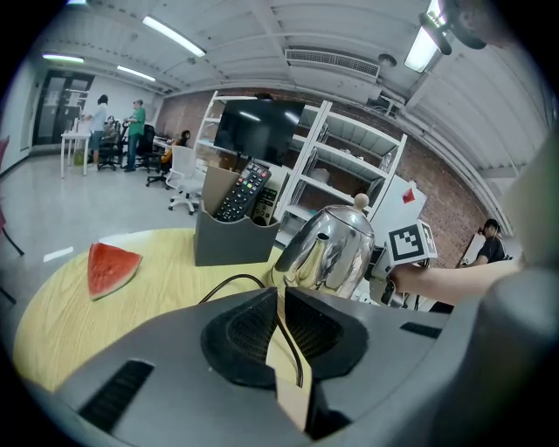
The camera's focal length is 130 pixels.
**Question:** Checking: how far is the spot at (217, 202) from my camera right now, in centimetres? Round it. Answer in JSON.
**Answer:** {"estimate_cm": 23}

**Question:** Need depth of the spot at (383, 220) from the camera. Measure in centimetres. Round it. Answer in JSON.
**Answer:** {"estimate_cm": 131}

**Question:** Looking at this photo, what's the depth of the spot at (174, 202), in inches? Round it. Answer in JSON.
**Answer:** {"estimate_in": 62}

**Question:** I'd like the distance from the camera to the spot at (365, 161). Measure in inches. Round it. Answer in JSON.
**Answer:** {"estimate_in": 69}

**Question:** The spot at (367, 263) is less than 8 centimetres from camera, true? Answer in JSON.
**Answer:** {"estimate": false}

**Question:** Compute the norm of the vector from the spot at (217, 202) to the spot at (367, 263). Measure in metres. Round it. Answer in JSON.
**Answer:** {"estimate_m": 0.28}

